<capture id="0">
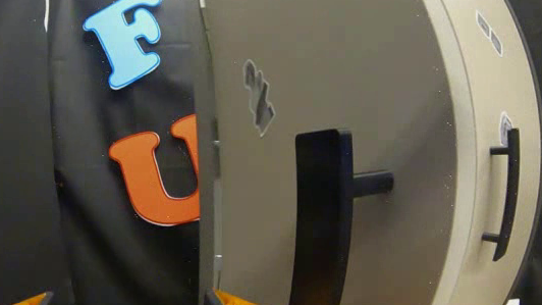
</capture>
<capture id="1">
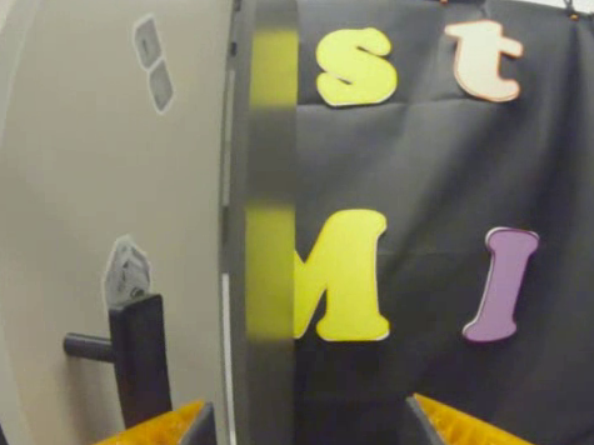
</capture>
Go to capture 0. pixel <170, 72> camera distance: 0.857 meters.
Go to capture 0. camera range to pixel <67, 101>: 0.806 meters.
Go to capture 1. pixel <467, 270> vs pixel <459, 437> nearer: Pixel <459, 437>.
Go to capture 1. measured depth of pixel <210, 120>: 0.300 meters.
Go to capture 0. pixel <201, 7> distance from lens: 0.318 meters.
